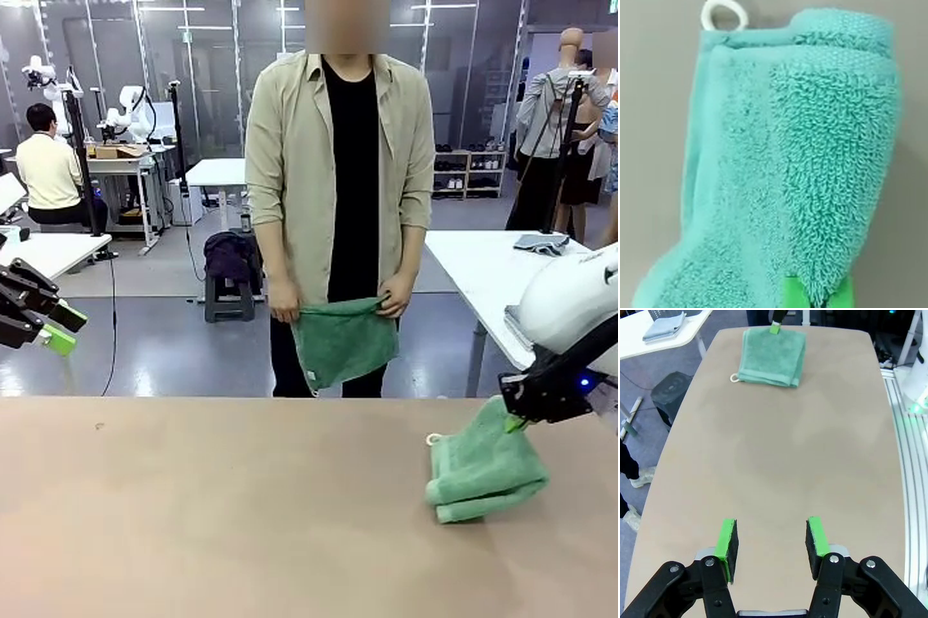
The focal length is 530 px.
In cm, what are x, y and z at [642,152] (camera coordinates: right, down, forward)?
(-7.8, -0.2, 30.8)

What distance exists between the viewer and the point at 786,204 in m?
0.144

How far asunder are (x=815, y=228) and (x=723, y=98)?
50 mm

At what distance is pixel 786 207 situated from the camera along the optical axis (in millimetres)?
144

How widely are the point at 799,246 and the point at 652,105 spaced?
0.627ft

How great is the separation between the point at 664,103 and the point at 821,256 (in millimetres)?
191

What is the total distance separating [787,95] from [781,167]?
0.065 feet

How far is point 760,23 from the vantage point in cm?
28.3

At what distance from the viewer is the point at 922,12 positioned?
25.6 cm

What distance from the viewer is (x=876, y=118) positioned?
138 mm

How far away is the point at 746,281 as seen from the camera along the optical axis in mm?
170

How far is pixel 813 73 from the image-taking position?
0.454 feet

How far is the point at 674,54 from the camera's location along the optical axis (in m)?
0.301

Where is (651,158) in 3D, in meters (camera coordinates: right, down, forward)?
(-0.073, 0.003, 0.307)

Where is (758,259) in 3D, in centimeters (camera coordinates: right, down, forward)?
(-0.5, 3.2, 16.1)

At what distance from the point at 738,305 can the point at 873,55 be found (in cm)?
9.5

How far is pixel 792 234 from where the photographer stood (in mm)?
142
